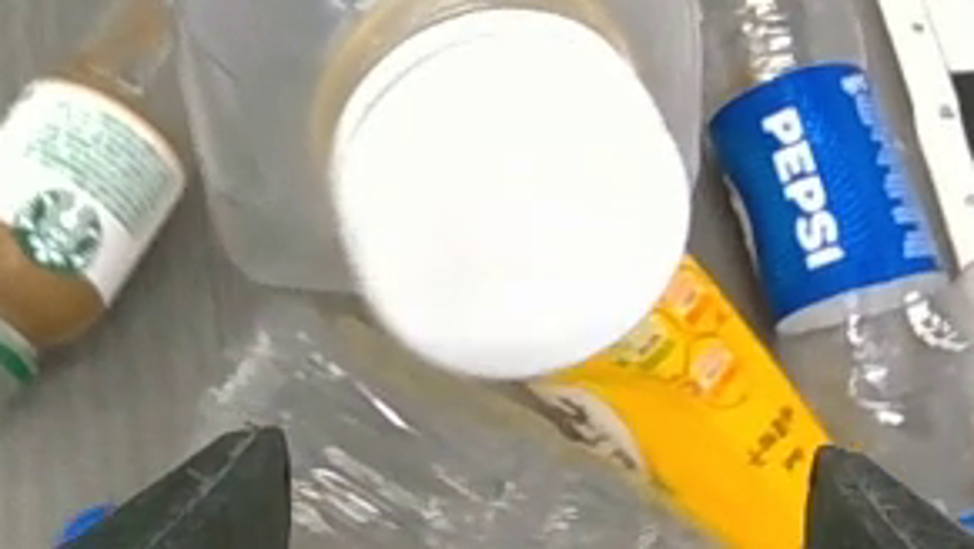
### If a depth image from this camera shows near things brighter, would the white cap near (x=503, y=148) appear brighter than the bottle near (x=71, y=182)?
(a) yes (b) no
(a)

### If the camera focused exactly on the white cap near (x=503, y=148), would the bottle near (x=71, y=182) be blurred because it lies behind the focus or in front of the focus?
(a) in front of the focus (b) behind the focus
(b)

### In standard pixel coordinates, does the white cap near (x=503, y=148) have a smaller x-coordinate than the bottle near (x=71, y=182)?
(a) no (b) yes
(a)

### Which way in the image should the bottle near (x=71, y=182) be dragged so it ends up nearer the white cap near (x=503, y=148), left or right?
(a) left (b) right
(b)

